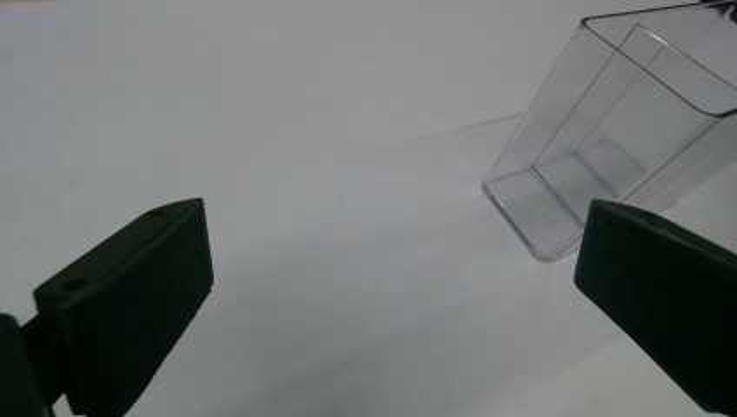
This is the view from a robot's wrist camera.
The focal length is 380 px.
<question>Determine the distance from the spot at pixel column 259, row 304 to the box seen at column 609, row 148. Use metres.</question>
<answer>About 0.160 m.</answer>
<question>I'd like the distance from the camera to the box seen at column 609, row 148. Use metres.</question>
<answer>About 0.152 m.</answer>
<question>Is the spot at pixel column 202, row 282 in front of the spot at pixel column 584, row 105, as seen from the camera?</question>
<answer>Yes.</answer>
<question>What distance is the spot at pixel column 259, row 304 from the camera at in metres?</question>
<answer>About 0.164 m.</answer>
